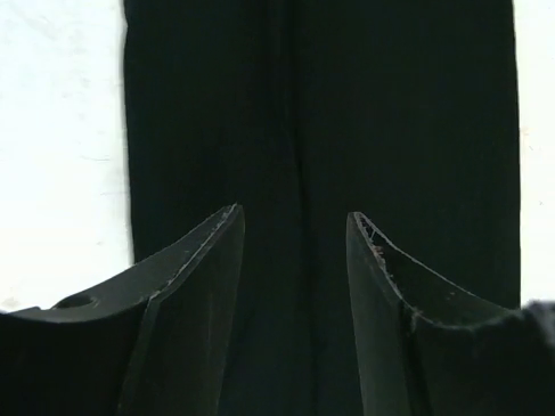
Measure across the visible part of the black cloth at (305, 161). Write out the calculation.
Real span ≈ 24.0 cm
Endpoints: (129, 168), (517, 153)
Span in the image = sqrt((517 - 129)^2 + (168 - 153)^2) = 388 px
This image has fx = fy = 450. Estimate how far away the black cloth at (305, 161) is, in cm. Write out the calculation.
Distance from the camera = focal length * real span / span in the image = 450 * 24.0 / 388 = 27.8 cm
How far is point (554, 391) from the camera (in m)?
0.03
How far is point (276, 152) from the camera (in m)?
0.26
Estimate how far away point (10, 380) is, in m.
0.04
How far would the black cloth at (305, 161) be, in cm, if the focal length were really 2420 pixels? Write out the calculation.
Distance from the camera = focal length * real span / span in the image = 2420 * 24.0 / 388 = 149.7 cm
